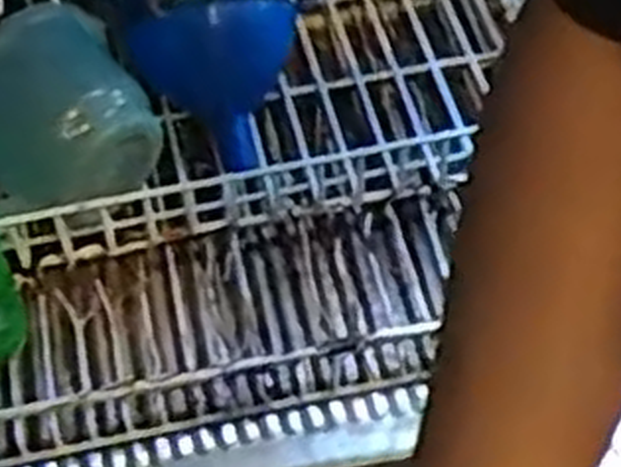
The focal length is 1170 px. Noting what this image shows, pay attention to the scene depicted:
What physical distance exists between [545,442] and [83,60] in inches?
15.50

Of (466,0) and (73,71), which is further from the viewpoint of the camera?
(466,0)

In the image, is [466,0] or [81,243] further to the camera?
[466,0]

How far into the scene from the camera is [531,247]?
1.245 feet

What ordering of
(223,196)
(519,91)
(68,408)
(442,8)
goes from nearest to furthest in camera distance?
(519,91), (68,408), (223,196), (442,8)

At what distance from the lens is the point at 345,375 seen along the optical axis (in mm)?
664

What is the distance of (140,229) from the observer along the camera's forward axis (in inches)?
28.00

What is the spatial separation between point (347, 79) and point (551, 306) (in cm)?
42.3

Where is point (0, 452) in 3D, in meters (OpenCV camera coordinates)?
(-0.172, 0.122, 0.649)

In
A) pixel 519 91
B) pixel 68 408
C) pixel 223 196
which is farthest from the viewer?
pixel 223 196

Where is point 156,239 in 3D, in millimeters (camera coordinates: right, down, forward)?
(-93, 4, 713)

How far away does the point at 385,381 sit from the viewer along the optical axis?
0.67 m

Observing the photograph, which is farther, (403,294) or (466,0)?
(466,0)

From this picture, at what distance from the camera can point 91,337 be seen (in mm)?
693

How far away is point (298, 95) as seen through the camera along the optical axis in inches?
30.24

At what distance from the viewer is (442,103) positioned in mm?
783

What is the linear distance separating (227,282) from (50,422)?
0.452 ft

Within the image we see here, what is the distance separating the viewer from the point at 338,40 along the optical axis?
83.4 centimetres

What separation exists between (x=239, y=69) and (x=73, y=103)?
122 mm

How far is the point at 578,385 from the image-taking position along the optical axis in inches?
15.18

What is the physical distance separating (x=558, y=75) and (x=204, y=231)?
377 millimetres

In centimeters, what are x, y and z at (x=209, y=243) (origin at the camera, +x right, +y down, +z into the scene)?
(-6.1, 0.6, 71.8)

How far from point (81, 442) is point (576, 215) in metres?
0.37
